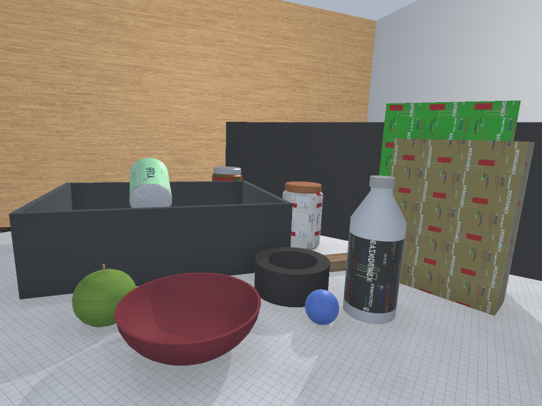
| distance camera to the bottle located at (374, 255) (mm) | 391 |
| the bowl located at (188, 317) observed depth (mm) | 396 |
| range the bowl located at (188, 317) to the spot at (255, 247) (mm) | 177 |
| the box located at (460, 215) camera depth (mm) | 454 |
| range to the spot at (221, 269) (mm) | 527 |
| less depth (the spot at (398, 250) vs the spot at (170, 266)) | spot at (398, 250) |
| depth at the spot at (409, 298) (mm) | 480 |
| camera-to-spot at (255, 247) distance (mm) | 541 |
